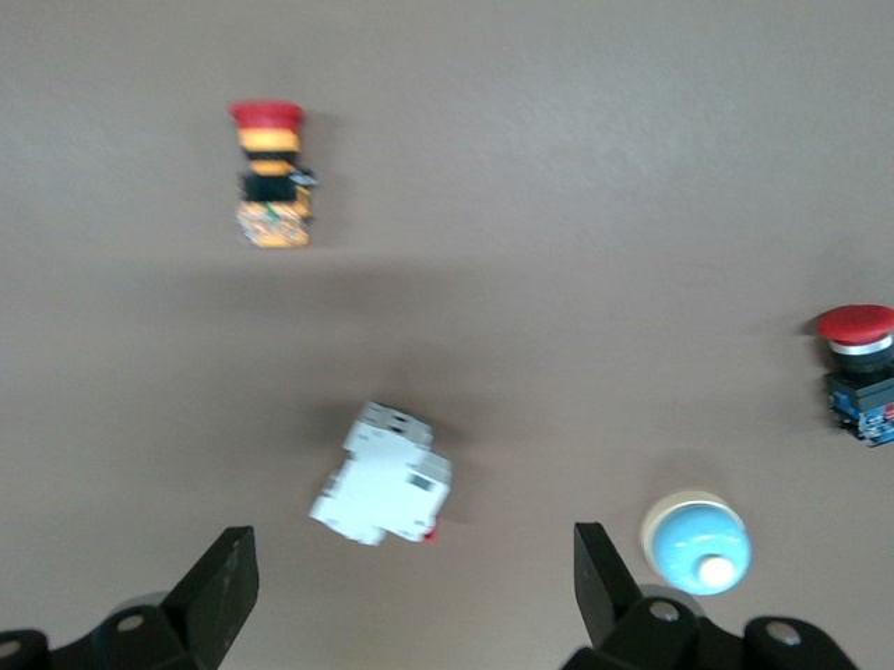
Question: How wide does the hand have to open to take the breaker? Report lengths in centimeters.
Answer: Around 6.6 cm.

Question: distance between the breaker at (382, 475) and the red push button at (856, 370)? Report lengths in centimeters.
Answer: Around 28.4 cm.

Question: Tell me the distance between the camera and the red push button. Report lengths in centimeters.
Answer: Around 30.9 cm.

